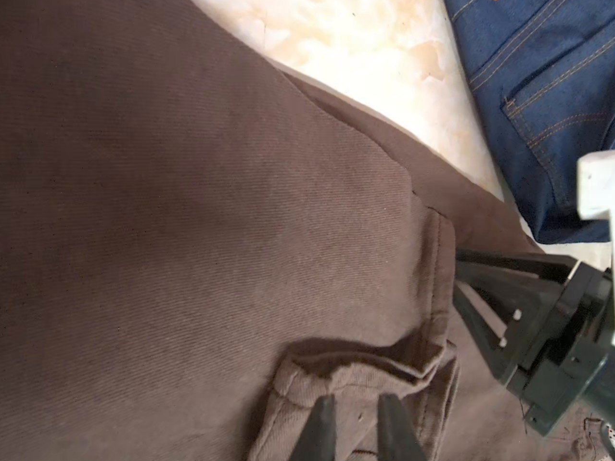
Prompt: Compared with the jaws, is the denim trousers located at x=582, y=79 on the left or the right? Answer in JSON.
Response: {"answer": "right"}

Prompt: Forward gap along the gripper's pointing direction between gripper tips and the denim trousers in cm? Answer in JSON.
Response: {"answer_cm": 23.9}

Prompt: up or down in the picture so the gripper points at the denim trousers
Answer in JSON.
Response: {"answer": "up"}

